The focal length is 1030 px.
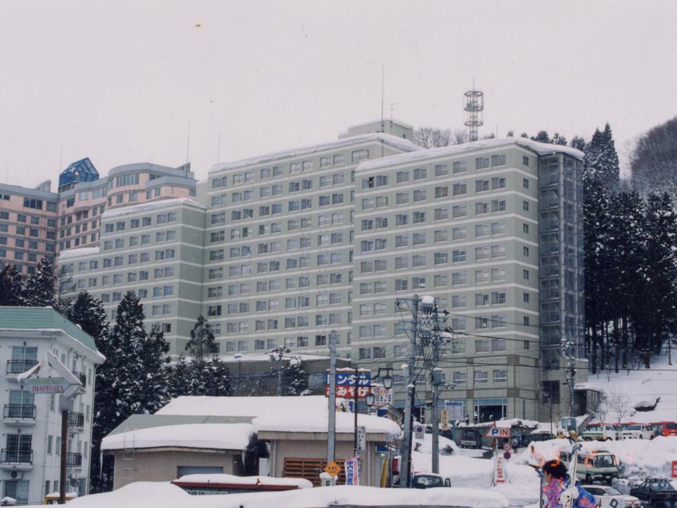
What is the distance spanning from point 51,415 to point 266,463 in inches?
720

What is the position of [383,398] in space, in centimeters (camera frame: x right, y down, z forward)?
(266, 857, 6079)

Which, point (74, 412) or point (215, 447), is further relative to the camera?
point (74, 412)

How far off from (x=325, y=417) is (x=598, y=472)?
20.4 meters

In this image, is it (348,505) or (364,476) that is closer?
(348,505)

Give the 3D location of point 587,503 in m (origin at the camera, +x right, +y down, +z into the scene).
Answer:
(3.54, 3.56, 14.65)

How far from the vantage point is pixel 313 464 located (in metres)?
36.5

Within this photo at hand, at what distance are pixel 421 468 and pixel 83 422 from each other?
20.3 metres

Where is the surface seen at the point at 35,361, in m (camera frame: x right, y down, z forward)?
(-15.34, 5.45, 51.99)

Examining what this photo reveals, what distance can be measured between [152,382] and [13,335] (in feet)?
84.1

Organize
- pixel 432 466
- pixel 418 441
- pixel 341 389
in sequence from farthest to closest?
pixel 418 441
pixel 341 389
pixel 432 466

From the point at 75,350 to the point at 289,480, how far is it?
35.7 meters

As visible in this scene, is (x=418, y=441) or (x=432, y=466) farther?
(x=418, y=441)

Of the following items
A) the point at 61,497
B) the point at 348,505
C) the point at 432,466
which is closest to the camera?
the point at 348,505

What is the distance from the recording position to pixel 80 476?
59.7 metres

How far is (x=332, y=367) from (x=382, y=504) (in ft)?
59.7

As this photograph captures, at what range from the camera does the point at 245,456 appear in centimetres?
3668

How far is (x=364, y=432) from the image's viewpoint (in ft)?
118

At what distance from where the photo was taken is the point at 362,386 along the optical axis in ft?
188

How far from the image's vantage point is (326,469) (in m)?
31.0

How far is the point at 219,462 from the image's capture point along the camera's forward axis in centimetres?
3577

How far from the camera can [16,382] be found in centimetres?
5267

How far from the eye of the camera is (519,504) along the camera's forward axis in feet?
136
